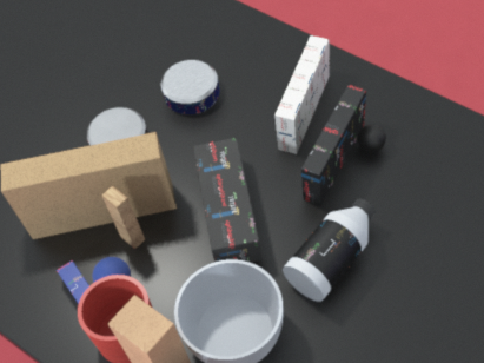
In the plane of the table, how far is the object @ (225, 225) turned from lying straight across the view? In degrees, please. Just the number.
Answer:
80
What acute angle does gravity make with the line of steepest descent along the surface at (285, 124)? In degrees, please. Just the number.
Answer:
1
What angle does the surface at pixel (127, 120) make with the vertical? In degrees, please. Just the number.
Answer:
90
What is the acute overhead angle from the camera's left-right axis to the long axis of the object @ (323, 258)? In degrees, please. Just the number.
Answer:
51
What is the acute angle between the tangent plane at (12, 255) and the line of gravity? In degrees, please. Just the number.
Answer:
90
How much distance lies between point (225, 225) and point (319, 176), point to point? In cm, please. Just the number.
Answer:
14
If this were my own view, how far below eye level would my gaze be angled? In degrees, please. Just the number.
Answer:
55
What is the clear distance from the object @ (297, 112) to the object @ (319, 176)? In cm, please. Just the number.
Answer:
4
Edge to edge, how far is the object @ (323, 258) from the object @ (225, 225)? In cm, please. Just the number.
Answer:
4
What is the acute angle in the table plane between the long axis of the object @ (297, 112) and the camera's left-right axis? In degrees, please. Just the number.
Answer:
69
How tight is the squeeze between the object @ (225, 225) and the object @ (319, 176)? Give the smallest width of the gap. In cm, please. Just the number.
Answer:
7
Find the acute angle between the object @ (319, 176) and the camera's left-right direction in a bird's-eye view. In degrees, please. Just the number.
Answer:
62
